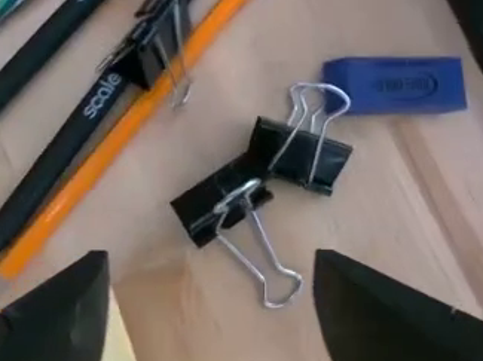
Suppose a straight sweep across the picture passes the black clip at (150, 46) and then the blue eraser. Does it end on the right or left side?
Right
Would it be wrong to say the blue eraser is in the right half of the picture?
No
